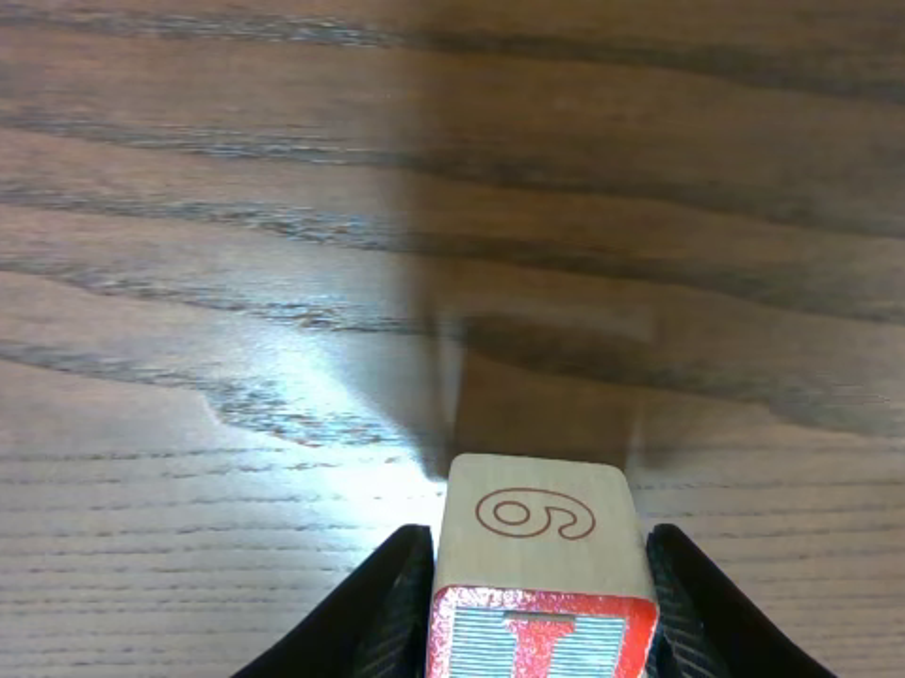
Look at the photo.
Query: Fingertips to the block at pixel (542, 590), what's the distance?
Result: 0.017 m
